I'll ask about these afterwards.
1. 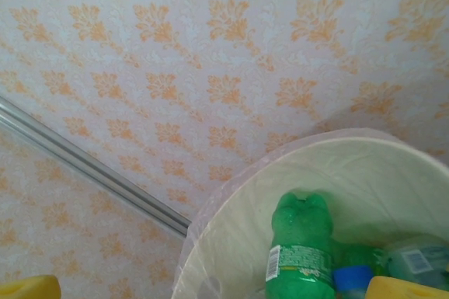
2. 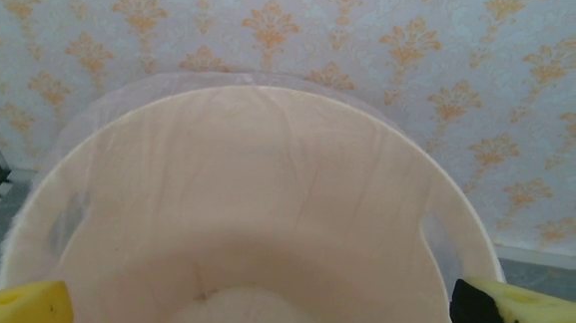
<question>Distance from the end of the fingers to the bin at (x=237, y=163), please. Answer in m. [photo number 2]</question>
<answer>0.26 m</answer>
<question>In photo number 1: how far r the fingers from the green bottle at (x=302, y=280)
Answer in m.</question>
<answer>0.18 m</answer>
